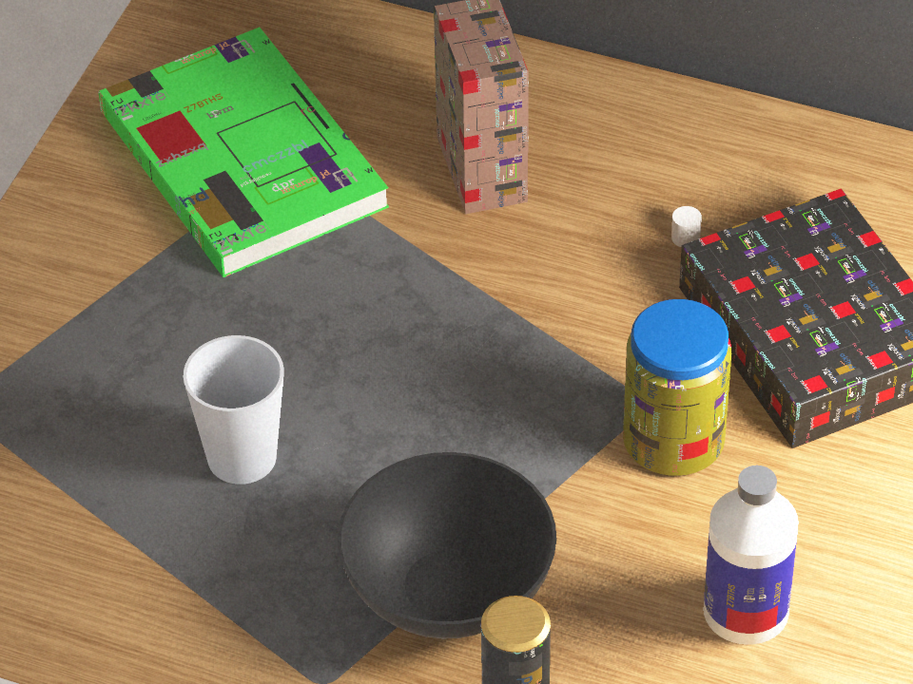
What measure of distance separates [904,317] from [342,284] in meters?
0.500

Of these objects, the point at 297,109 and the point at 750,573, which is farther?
the point at 297,109

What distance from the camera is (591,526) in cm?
269.1

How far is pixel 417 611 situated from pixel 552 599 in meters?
0.111

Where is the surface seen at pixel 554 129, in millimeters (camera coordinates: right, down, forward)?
(92, -198, 3006)

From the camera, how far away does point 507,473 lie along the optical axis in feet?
8.688

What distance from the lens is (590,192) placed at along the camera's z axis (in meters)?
2.951

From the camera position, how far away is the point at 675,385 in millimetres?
2635

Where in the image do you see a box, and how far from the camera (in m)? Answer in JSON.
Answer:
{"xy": [481, 104], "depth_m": 2.835}

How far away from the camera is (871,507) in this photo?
2701 mm

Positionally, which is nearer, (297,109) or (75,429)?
(75,429)

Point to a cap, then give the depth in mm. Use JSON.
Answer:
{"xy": [686, 225], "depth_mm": 2883}

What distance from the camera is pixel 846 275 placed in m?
2.800

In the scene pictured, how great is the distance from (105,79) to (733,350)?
682 millimetres

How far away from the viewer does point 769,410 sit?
276.3cm

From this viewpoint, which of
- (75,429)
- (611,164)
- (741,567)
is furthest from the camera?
(611,164)

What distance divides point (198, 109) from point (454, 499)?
1.727 feet

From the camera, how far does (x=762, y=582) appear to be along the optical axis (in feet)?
8.358

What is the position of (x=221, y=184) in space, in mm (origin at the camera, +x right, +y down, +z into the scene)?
(-214, -143, 2927)
